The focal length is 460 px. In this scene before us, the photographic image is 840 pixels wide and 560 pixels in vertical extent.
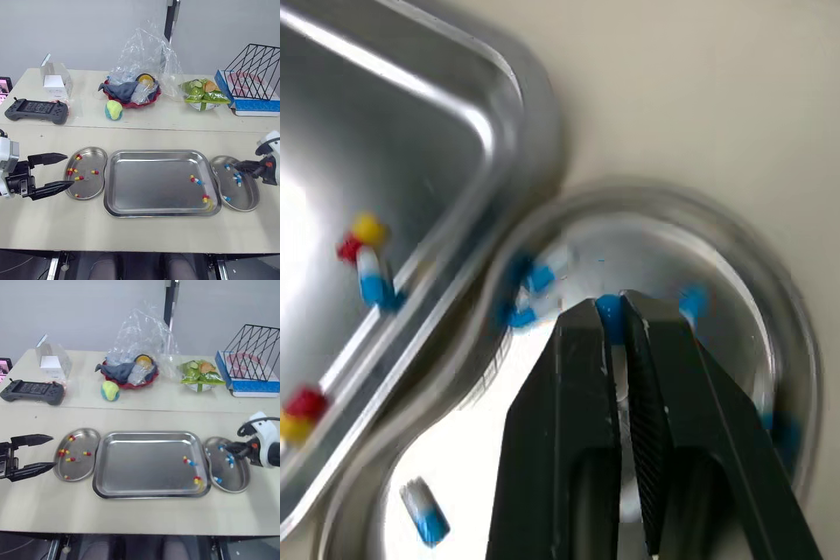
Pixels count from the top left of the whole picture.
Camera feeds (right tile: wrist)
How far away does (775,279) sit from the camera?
14.0 centimetres

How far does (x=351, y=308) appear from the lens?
16.7 cm

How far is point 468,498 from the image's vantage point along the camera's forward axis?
0.144 metres

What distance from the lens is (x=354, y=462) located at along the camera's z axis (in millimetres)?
135

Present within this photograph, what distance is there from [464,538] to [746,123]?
0.175 meters

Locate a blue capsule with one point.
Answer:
(608, 309)

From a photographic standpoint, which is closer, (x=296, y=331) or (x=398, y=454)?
(x=398, y=454)

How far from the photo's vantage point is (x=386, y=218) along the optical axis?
0.175 m

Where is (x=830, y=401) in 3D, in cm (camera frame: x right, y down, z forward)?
(8.6, 3.8, 14.2)

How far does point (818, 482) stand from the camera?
0.439 feet

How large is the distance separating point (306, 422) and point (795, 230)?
181 millimetres

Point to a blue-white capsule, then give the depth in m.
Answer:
(371, 281), 0.164 m

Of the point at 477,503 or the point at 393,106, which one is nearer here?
the point at 477,503

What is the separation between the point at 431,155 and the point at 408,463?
11.4 cm

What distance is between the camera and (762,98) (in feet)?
0.568

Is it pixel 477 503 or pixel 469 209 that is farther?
pixel 469 209

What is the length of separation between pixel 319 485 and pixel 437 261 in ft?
0.244

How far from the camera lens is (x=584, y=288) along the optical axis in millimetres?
159

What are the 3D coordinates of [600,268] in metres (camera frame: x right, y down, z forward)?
(0.014, -0.004, 0.159)
